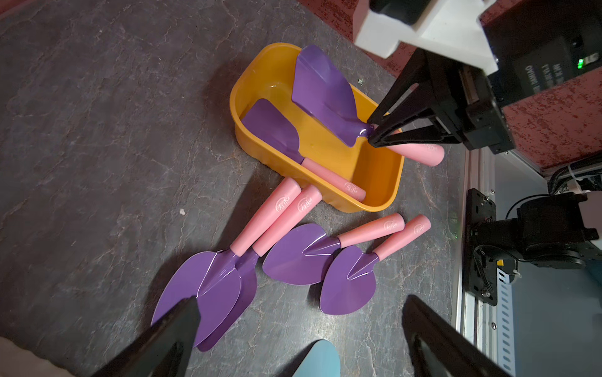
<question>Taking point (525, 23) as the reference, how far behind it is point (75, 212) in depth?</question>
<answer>roughly 3.4 inches</answer>
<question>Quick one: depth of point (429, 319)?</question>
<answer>roughly 3.0 inches</answer>
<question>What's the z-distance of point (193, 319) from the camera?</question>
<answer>roughly 3.6 inches</answer>
